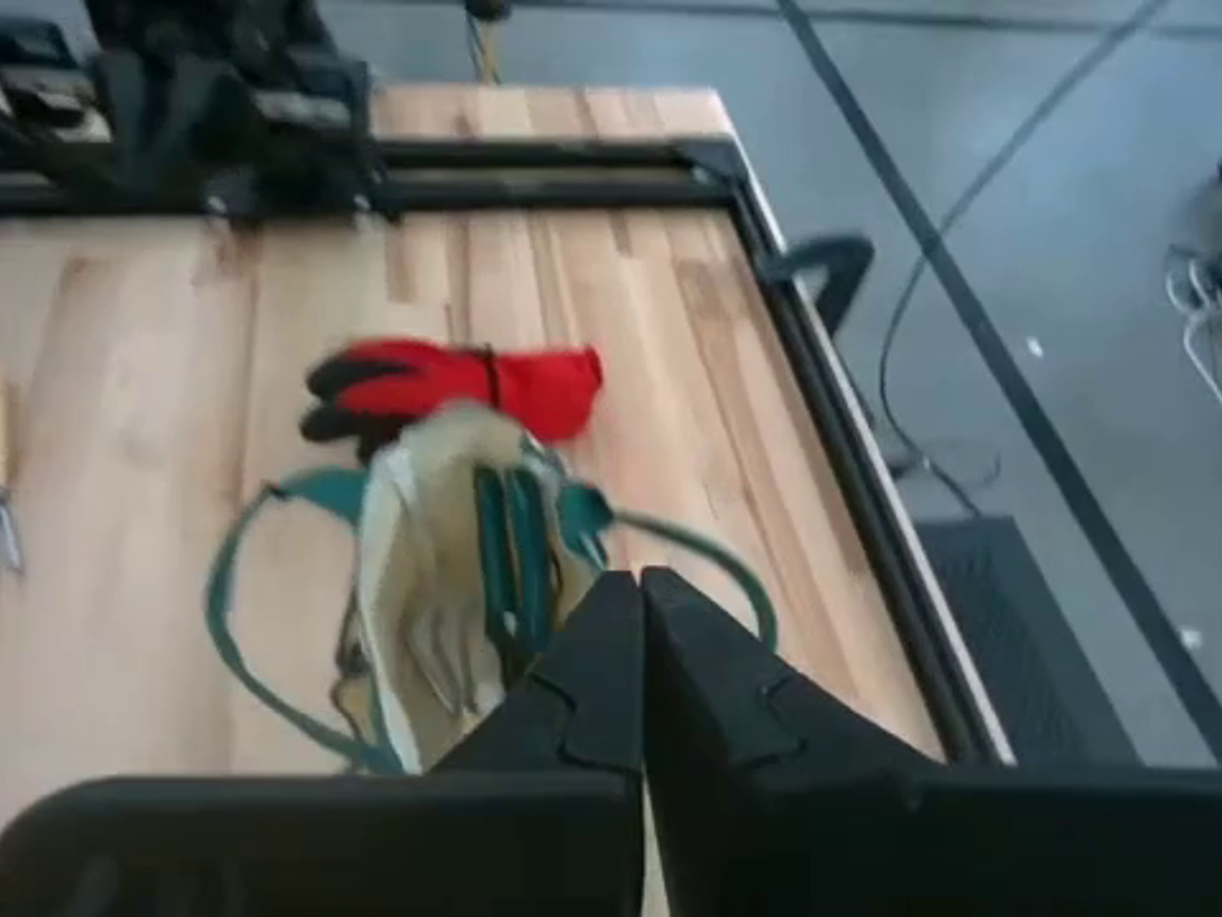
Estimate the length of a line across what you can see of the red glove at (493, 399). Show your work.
Physical span ≈ 16.7 cm
Opposite edges: (319, 399), (591, 399)
Apparent span = 591 − 319 = 272 px
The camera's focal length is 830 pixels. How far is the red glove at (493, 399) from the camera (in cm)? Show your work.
Depth = focal length × physical span ÷ apparent span = 830 × 16.7 ÷ 272 = 51.0 cm
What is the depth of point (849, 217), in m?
2.16
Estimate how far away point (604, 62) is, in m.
2.47
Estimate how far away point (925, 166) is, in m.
2.33
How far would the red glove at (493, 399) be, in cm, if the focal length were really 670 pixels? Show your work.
Depth = focal length × physical span ÷ apparent span = 670 × 16.7 ÷ 272 = 41.1 cm
